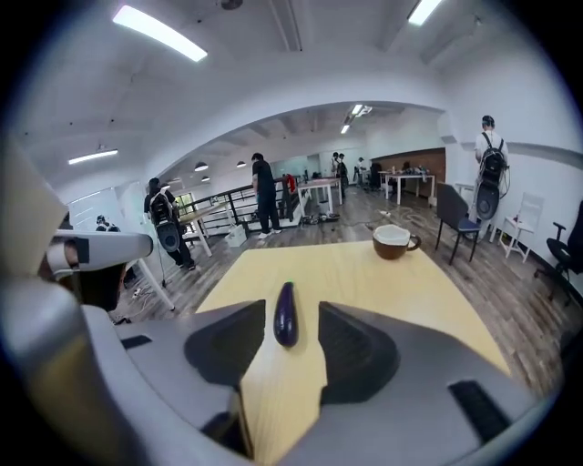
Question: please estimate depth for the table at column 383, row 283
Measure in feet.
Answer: 0.9 feet

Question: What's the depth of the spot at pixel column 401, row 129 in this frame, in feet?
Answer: 10.5 feet

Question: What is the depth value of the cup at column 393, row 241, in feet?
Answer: 1.0 feet

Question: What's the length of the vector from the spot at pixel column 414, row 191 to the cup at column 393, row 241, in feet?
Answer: 17.5 feet

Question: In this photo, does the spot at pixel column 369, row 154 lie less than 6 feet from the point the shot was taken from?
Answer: no

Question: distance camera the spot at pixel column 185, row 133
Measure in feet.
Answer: 7.5 feet

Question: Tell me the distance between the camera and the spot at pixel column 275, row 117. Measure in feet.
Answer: 7.0 feet

